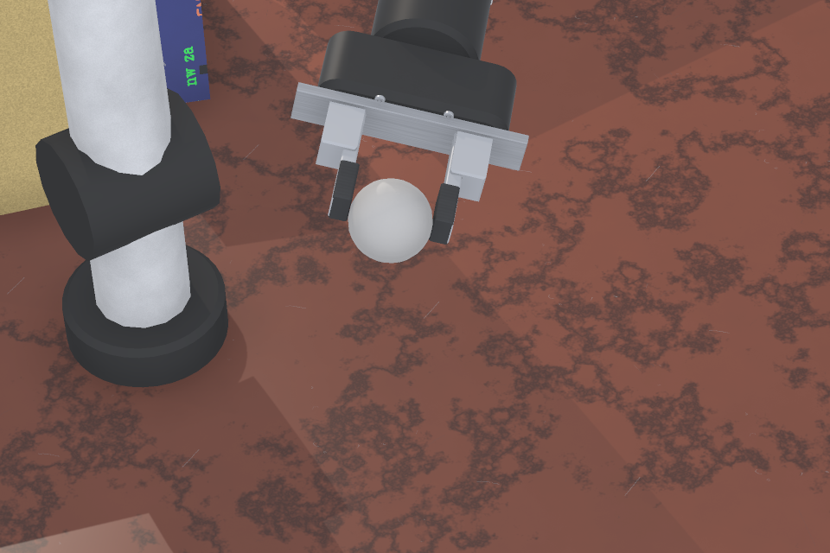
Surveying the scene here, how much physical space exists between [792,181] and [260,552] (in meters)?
0.451

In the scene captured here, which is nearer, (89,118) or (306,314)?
(89,118)

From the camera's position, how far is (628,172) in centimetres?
195.3

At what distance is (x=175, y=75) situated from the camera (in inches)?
78.26

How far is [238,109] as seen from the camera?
200.3 cm

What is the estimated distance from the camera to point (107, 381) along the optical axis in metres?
1.831

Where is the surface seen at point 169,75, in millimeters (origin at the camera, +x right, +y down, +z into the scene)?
(-164, -134, 1987)

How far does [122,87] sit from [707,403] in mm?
411

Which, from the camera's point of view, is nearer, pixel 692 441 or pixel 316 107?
pixel 316 107

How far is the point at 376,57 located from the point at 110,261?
38.8 cm

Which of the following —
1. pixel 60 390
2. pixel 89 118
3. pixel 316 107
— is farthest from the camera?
pixel 60 390

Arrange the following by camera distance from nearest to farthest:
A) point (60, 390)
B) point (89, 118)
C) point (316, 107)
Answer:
point (316, 107) < point (89, 118) < point (60, 390)

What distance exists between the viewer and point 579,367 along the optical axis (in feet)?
6.022

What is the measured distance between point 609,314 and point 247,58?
0.340 metres

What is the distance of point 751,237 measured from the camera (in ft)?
6.264

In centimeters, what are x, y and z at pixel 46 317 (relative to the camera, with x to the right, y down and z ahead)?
(-23.2, 2.6, 187.5)

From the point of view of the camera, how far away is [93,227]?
172.4cm

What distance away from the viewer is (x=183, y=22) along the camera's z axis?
1956mm

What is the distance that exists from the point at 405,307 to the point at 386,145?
0.483 ft

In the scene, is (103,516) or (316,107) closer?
(316,107)

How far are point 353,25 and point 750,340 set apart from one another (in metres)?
0.391

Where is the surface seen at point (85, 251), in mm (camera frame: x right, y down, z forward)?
(-194, -15, 1755)

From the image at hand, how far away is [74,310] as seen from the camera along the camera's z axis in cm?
183.0
